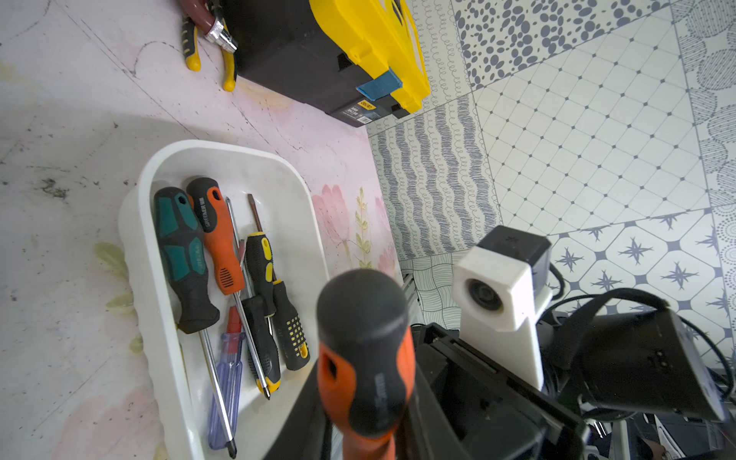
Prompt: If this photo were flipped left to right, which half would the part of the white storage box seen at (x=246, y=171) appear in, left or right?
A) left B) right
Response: B

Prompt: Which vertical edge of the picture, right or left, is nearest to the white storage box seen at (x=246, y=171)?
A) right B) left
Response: B

